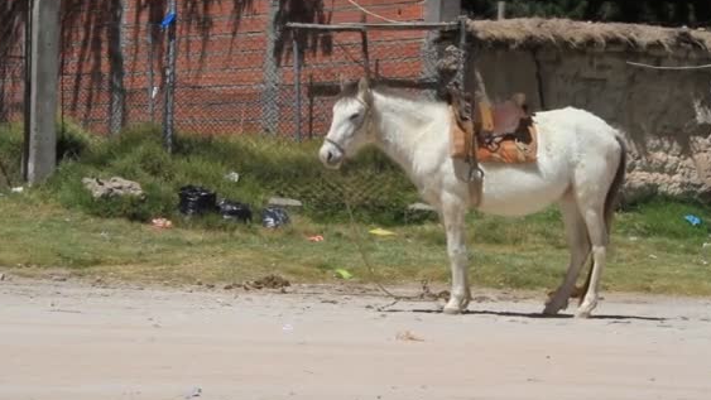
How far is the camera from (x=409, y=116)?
1388 centimetres

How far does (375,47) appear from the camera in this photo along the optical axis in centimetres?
2171

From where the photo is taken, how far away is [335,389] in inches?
342

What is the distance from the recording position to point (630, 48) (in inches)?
826

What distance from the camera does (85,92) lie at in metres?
27.0

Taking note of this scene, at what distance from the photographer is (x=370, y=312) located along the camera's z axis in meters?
13.3

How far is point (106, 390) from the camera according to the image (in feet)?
27.6

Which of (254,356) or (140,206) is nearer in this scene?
(254,356)

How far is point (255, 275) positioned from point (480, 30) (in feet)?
19.4

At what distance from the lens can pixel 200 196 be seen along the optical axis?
19230mm

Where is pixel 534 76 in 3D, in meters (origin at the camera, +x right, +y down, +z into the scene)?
(2.49, -1.72, 21.03)

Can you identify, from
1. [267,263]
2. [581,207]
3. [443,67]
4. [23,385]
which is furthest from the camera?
[443,67]

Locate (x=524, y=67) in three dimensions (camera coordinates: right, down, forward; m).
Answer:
(2.34, -1.84, 20.97)

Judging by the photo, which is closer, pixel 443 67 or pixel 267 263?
pixel 267 263

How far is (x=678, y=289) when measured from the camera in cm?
1665

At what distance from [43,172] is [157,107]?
399cm

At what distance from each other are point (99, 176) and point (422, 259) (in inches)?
198

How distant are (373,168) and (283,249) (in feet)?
10.5

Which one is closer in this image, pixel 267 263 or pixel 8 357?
pixel 8 357

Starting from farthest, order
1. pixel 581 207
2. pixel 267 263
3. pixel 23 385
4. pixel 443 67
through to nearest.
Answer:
pixel 443 67
pixel 267 263
pixel 581 207
pixel 23 385

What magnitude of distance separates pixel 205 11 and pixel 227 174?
5.16m

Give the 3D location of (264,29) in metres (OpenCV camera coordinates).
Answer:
(-1.43, -2.68, 23.82)

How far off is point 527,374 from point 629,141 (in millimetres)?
12413
